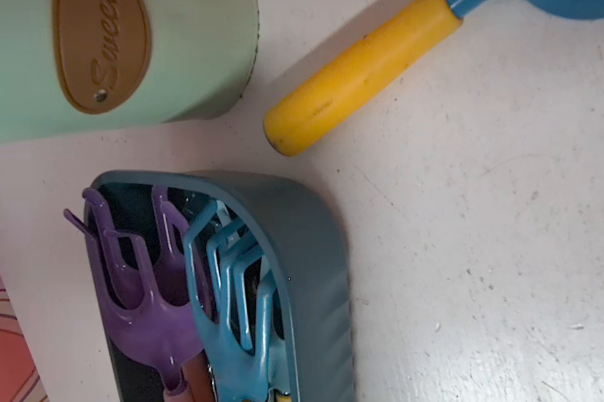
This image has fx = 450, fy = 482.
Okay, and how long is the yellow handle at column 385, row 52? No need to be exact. 10 cm
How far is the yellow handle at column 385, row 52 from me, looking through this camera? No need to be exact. 18 cm
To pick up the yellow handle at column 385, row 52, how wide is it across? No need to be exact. 2 cm
